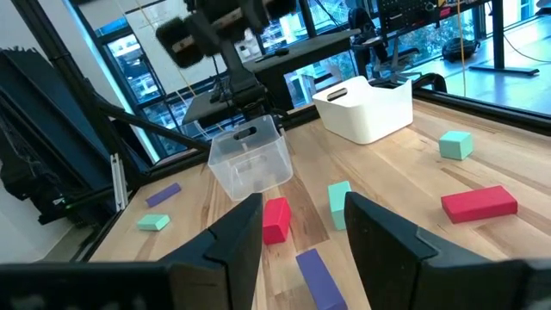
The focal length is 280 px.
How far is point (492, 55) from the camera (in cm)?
307.1
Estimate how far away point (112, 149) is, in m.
0.696
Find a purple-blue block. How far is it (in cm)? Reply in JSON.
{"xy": [324, 289], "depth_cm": 26.1}
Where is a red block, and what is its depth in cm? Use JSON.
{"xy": [480, 203], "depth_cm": 28.8}
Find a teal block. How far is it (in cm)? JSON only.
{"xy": [337, 189], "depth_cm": 37.1}
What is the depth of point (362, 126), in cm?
49.8
